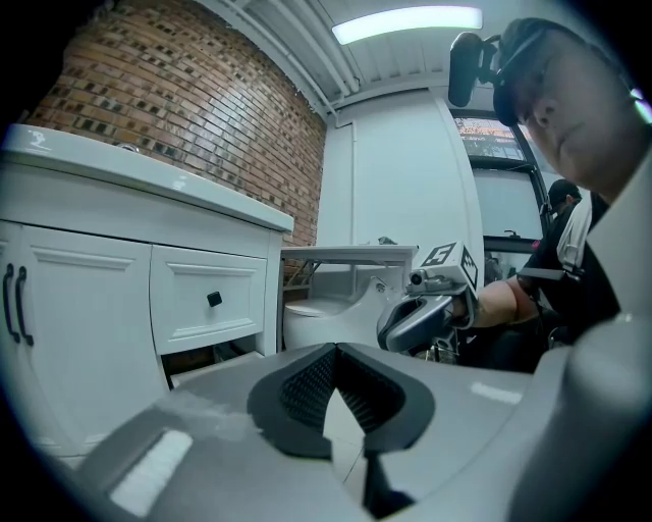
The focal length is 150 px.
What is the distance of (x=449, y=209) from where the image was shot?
948 mm

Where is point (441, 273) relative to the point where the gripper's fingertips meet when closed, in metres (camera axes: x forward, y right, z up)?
(0.080, 0.152, 0.038)

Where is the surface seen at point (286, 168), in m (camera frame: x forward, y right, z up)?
(1.147, -0.351, 0.788)

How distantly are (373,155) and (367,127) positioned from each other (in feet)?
1.50

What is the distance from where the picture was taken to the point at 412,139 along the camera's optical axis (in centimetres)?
112.3

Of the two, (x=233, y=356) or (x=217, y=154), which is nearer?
(x=233, y=356)

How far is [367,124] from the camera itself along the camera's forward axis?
1366 millimetres

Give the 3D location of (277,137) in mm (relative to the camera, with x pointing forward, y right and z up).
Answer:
(1026, -421, 1037)

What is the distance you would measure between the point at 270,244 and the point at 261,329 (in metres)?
0.27

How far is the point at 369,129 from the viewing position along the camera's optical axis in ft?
4.42

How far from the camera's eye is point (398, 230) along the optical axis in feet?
3.70

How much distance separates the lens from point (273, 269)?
472 mm

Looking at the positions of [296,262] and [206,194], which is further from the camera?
[296,262]

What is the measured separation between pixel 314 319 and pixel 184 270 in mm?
580

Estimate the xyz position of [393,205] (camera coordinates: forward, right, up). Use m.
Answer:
(1.165, 0.533, 0.471)

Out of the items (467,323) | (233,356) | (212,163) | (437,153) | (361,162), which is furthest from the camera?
(361,162)

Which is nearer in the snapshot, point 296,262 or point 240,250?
point 240,250

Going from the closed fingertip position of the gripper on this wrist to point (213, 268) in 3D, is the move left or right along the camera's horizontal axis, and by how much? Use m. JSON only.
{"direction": "left", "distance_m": 0.276}

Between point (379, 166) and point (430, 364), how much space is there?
5.178 feet

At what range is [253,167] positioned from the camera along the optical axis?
0.88 meters

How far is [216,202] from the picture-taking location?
0.910ft

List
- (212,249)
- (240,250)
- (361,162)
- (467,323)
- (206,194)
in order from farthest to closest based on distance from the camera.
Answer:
(361,162), (240,250), (212,249), (206,194), (467,323)

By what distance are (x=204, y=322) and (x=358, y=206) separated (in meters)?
1.33

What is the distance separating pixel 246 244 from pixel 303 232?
0.99 meters

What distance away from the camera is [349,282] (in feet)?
4.08

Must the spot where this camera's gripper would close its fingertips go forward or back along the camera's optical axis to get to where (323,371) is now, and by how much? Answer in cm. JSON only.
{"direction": "back", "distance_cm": 2.3}

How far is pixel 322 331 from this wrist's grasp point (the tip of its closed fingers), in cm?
65.0
